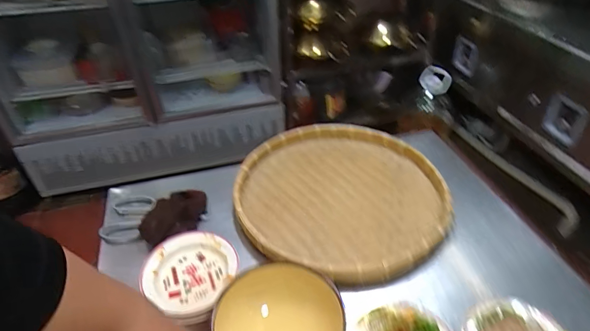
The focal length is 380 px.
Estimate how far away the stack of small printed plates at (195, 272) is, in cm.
64.2
